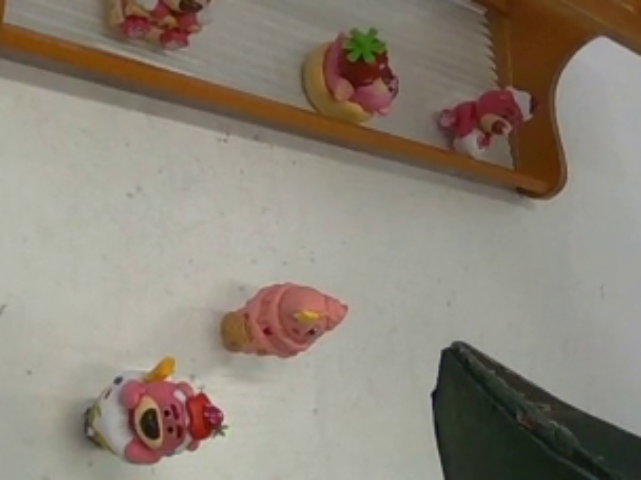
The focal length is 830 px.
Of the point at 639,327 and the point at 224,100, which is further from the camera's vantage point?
the point at 639,327

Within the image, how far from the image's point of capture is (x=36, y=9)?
417 millimetres

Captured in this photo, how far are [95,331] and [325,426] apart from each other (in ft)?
0.513

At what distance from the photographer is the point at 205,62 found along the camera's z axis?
19.42 inches

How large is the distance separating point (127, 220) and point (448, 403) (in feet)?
1.010

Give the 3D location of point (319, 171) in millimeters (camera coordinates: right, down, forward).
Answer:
(-2, -44, 538)

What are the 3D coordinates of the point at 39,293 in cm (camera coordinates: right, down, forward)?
(-13.1, 2.5, 37.5)

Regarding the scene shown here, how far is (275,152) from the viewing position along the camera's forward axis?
51.3 centimetres

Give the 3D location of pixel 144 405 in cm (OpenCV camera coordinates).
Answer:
(-7.2, 6.7, 33.0)

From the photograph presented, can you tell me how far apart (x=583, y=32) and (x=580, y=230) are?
0.177 meters

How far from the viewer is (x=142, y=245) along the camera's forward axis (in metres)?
0.424

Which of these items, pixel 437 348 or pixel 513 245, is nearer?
pixel 437 348

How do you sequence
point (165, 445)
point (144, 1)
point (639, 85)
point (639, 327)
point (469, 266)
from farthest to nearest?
point (639, 85) → point (639, 327) → point (469, 266) → point (144, 1) → point (165, 445)

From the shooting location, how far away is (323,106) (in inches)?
21.43

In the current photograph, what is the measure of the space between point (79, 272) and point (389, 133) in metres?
0.282

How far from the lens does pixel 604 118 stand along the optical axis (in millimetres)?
870

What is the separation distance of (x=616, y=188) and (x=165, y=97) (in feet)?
1.758

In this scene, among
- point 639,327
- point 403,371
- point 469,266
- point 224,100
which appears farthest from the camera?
point 639,327

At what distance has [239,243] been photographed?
473 millimetres

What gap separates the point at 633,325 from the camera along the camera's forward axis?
0.788 m

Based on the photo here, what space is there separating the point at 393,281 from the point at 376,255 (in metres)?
0.021

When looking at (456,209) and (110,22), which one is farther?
(456,209)

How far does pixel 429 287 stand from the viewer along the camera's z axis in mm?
586
